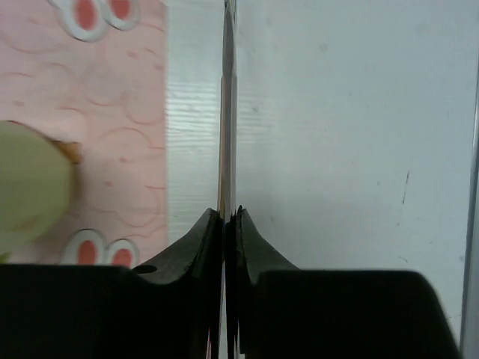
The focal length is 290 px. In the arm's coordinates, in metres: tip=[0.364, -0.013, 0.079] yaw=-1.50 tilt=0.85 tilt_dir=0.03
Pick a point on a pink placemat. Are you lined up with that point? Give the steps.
Pink placemat: pixel (82, 63)
Going straight down, the gripper lands at: (226, 201)
Offset right in the image ≈ -0.104 m
Offset up in the image ≈ 0.100 m
Image right, in the arm's axes = (cos(yaw), sin(yaw)) = (cos(-1.50), sin(-1.50)) = (0.071, -0.997)
Image up, in the arm's axes = (-sin(yaw), cos(yaw)) = (0.997, 0.071)
Move = offset right · image right + offset up · image up = -0.104 · (0.071, -0.997) + 0.100 · (0.997, 0.071) = (0.092, 0.111) m
New position = tip + move = (0.364, -0.013) + (0.092, 0.111) = (0.456, 0.098) m
Length of the move = √(0.092² + 0.111²) = 0.144 m
Lined up (within 0.02 m)? 0.144 ≥ 0.02, so no
